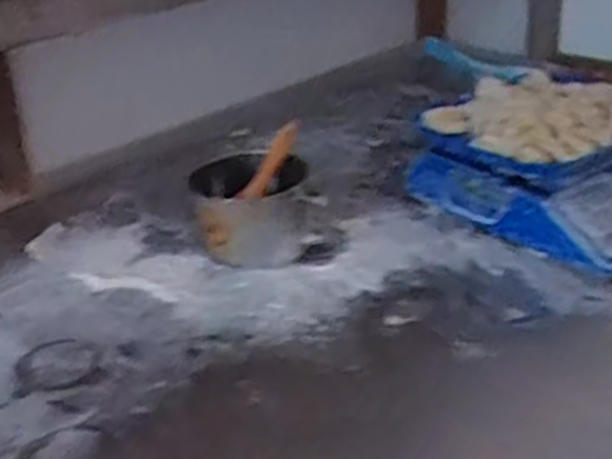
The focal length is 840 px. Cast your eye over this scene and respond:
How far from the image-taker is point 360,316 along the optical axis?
32.97 inches

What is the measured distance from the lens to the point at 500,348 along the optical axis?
79.9 centimetres

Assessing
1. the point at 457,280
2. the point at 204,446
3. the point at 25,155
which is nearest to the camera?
the point at 204,446

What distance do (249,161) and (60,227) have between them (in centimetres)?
25.0

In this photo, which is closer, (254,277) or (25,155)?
(254,277)

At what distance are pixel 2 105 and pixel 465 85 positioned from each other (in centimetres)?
59.5

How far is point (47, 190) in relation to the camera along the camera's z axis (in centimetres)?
111.7

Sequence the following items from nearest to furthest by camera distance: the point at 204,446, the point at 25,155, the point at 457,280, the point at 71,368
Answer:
the point at 204,446 → the point at 71,368 → the point at 457,280 → the point at 25,155

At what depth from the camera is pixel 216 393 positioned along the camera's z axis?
753 millimetres

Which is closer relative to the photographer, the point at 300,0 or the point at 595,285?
the point at 595,285

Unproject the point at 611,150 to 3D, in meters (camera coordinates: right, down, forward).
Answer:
(0.322, -0.084, 0.892)

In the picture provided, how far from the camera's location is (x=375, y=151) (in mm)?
1145

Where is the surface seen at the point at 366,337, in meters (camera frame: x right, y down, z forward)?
(0.058, 0.104, 0.816)

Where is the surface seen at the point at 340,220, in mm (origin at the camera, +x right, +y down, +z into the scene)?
(43, -11, 1044)

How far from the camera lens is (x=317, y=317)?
2.761 feet

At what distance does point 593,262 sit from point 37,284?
593 mm

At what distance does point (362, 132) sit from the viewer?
3.769 ft

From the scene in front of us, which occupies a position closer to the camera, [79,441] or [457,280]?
[79,441]

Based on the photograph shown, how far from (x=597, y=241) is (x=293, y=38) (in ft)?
1.871

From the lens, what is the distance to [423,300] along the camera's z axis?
0.867 m

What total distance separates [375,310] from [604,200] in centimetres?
26.9

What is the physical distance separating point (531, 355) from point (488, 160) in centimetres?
21.7

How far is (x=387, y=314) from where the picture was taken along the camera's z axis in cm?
84.4
